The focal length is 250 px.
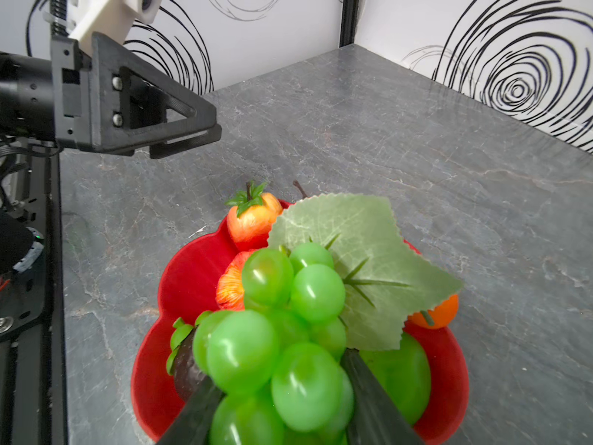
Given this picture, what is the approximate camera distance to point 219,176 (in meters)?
0.38

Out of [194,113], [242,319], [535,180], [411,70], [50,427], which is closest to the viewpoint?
[242,319]

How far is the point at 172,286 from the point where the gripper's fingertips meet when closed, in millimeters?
174

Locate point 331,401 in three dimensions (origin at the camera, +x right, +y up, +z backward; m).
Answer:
(0.008, -0.041, -0.061)

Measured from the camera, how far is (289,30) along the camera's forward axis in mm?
617

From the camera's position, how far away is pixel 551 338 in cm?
24.2

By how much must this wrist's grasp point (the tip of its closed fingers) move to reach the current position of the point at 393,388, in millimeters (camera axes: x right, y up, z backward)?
(68, -51, -70)

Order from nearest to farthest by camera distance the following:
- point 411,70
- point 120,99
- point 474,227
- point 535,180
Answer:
point 120,99
point 474,227
point 535,180
point 411,70

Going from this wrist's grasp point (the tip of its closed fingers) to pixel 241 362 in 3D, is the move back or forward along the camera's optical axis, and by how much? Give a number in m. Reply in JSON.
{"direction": "back", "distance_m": 0.034}

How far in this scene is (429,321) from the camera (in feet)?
0.59

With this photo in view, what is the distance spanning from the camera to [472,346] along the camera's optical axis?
9.40 inches

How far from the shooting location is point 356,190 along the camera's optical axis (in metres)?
0.36

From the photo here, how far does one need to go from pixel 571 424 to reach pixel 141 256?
17.06 inches

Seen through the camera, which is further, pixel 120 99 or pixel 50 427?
pixel 50 427

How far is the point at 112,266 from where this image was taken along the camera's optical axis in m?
0.29

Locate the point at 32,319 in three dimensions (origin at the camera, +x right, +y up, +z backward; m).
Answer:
(-0.273, -0.093, -0.246)

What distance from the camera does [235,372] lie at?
6.0 centimetres

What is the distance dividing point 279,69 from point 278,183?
36.1 cm

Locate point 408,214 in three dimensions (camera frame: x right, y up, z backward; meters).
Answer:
(0.145, 0.010, -0.330)

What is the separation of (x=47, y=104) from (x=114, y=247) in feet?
0.60

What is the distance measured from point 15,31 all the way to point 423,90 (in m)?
0.72

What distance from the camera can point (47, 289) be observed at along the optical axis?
0.878 feet

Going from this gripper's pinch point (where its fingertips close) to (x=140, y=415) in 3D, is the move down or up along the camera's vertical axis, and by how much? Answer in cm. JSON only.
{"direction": "down", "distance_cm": 7.4}

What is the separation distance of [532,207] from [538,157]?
0.11m

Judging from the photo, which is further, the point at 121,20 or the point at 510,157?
the point at 510,157

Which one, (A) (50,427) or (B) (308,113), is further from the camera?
(B) (308,113)

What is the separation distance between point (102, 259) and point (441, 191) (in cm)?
45.1
